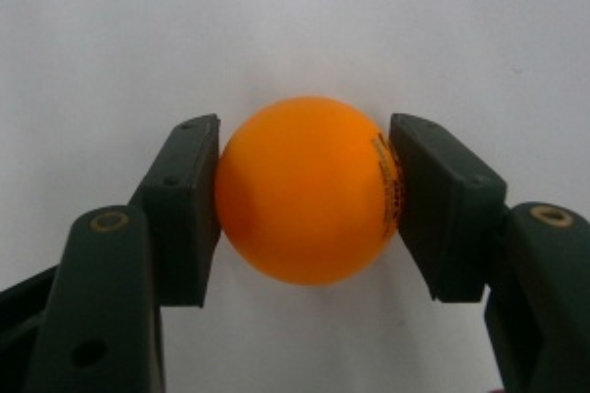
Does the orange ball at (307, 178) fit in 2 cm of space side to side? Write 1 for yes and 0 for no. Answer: 0
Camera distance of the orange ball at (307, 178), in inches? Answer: 3.3 in
